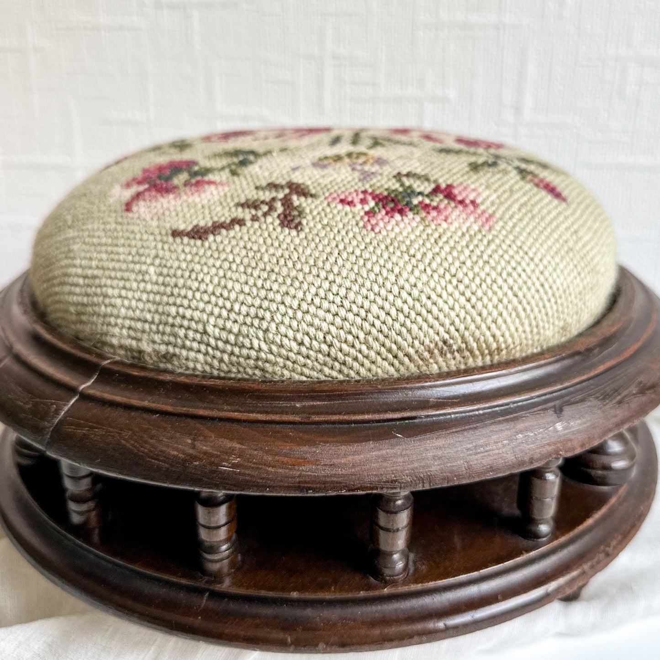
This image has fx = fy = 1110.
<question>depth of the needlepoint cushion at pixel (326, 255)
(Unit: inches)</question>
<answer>18.2in</answer>
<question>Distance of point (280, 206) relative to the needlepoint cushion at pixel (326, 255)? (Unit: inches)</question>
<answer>1.6in</answer>
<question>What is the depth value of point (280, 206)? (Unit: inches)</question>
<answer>19.2in</answer>
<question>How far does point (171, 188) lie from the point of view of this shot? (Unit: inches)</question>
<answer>20.3in</answer>
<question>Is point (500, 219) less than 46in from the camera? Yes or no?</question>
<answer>yes</answer>
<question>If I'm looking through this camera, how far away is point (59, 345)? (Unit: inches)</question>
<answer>19.2in</answer>
